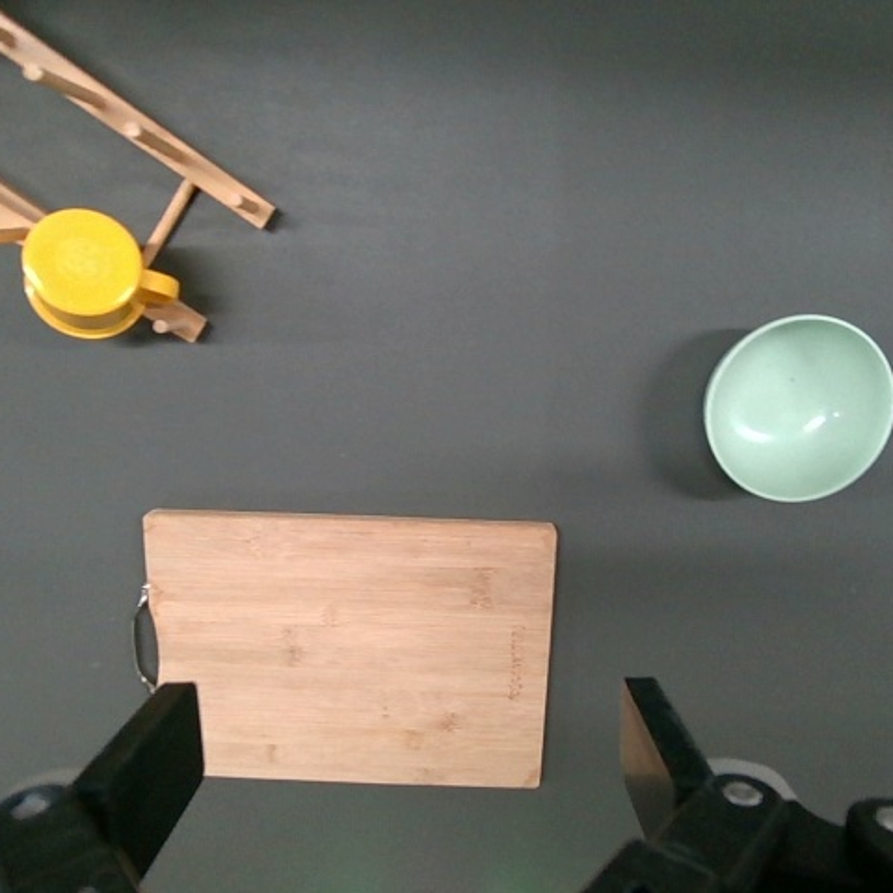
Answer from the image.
In reality, the board at pixel (356,650) is 32.6 centimeters wide.
